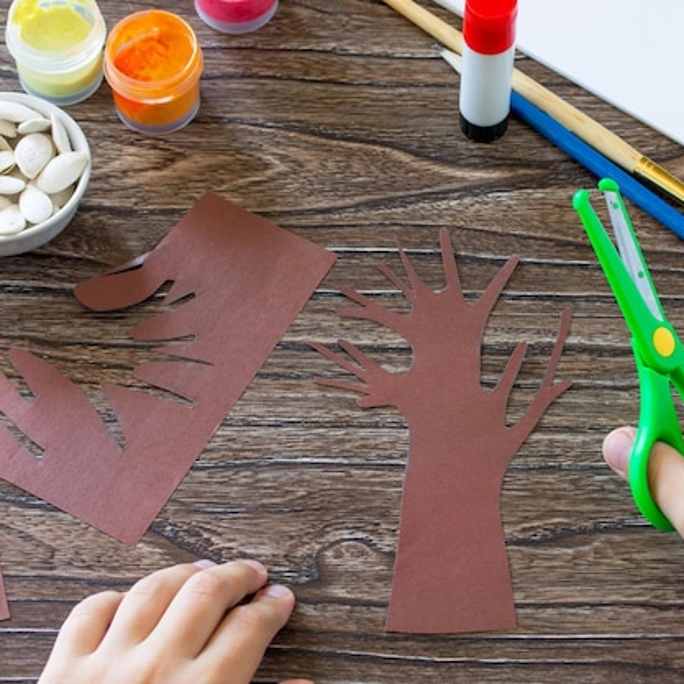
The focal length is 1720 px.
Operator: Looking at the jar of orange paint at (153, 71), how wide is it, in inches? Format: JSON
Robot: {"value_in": 1.5}
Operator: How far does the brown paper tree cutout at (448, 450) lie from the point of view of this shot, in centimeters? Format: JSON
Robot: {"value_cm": 62.0}
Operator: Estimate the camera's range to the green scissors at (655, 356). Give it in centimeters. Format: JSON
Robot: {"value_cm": 58.9}
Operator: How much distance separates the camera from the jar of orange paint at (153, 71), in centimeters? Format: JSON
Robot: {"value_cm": 67.8}
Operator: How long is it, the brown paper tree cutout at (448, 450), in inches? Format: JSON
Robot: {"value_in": 5.6}
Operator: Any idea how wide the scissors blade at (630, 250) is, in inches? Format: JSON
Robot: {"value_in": 0.3}
